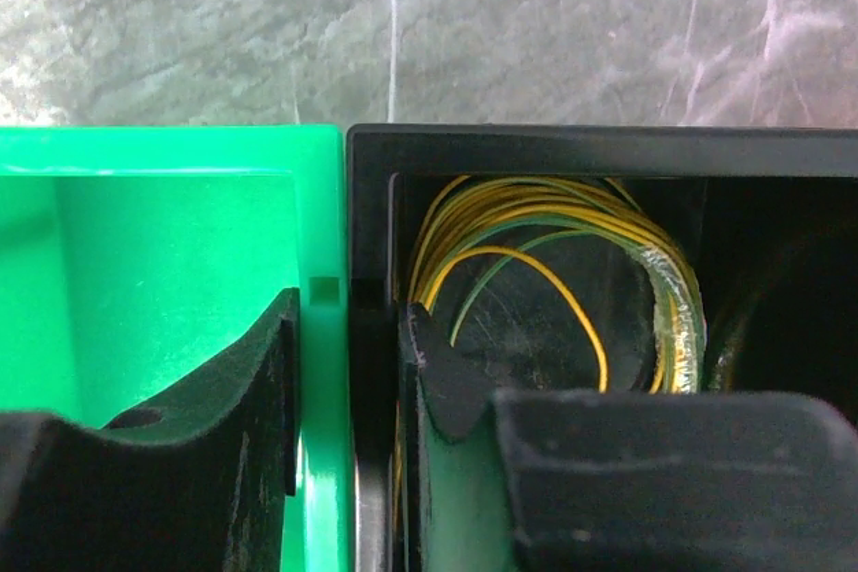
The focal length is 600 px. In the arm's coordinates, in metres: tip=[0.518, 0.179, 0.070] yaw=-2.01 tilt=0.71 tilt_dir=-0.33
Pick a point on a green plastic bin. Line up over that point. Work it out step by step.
Green plastic bin: pixel (48, 262)
Where the gripper would land: (357, 314)
Error right in the image ≈ -0.112 m
Error up in the image ≈ 0.003 m
Image right, in the arm's axes = (cos(yaw), sin(yaw)) = (cos(-2.01), sin(-2.01)) = (-0.425, -0.905)
Image up, in the arm's axes = (-sin(yaw), cos(yaw)) = (0.905, -0.425)
Move = error right × image right + error up × image up = -0.112 × (-0.425, -0.905) + 0.003 × (0.905, -0.425) = (0.050, 0.100) m
Goal = tip + move = (0.518, 0.179) + (0.050, 0.100) = (0.568, 0.279) m
Distance to move = √(0.050² + 0.100²) = 0.112 m
Already lined up (within 0.02 m)? 0.112 ≥ 0.02, so no
